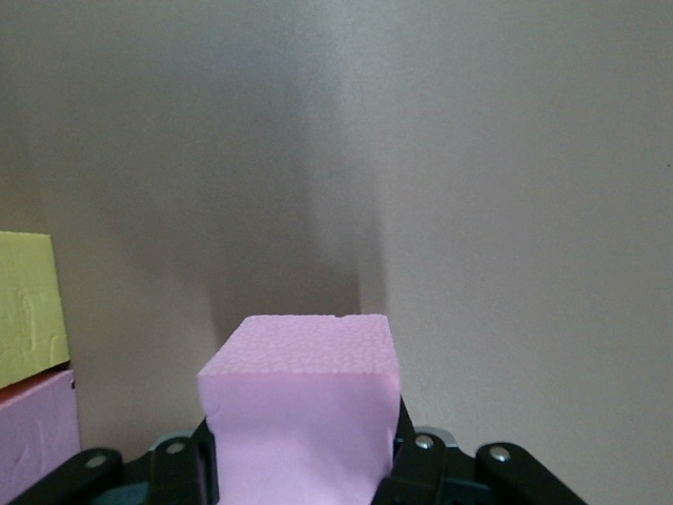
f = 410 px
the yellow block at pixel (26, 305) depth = 17.9 cm
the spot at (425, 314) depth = 21.2 cm
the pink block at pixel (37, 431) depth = 17.4 cm
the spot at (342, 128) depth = 20.9 cm
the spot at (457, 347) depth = 21.3 cm
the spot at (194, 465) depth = 10.5 cm
